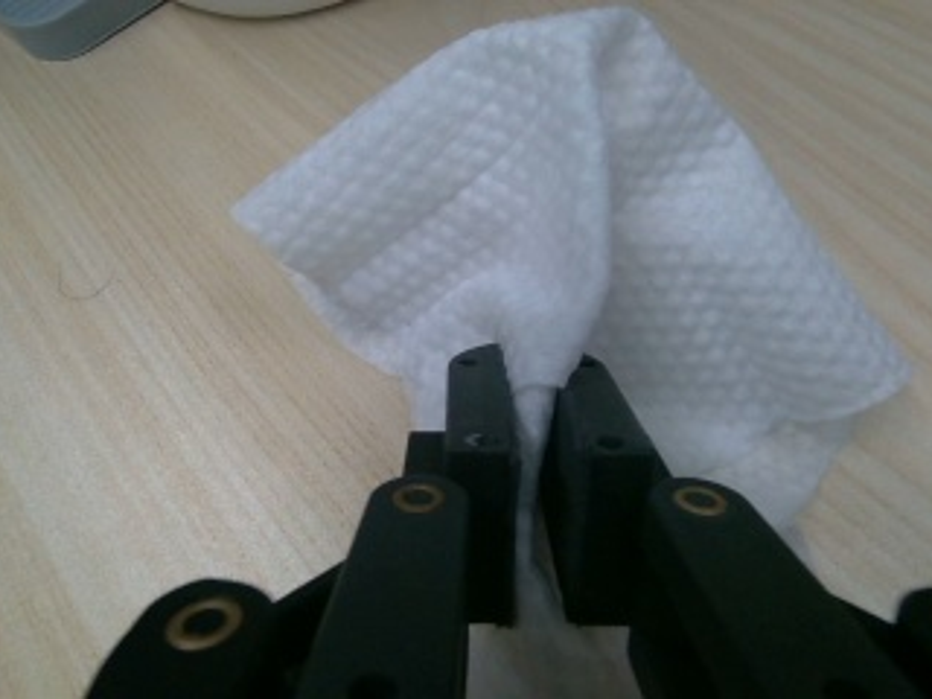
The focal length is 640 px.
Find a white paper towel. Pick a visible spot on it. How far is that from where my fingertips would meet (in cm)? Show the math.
Where the fingertips would meet: at (506, 386), depth ≈ 11.2 cm
White paper towel: at (540, 211), depth ≈ 9.0 cm
Ahead = object depth - fingertip depth = 9.0 - 11.2 = -2.2 cm
Right of the fingertips ≈ 0.3 cm
Down from the fingertips ≈ -2.6 cm
Straight-line distance = sqrt(ahead^2 + right^2 + down^2) = sqrt((-2.2)^2 + 0.3^2 + (-2.6)^2) = 3.4 cm
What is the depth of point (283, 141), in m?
0.15
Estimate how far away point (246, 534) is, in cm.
11.0
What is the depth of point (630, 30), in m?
0.09
